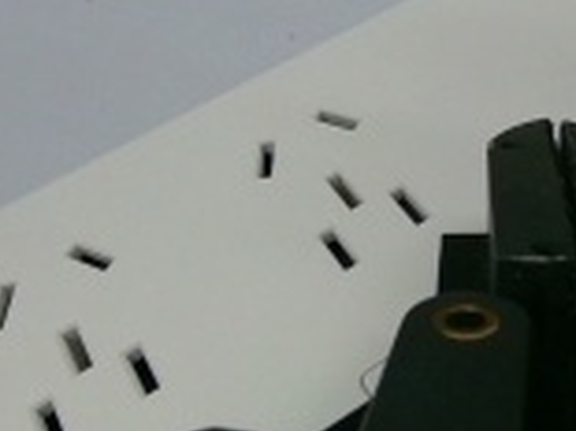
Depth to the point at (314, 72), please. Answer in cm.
14.9 centimetres
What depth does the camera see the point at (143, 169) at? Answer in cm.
14.4 centimetres
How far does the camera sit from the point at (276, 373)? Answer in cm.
11.4 centimetres
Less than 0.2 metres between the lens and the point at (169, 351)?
Yes
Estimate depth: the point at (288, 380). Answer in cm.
11.3 centimetres
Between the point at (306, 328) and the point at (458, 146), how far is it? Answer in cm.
3.9 centimetres
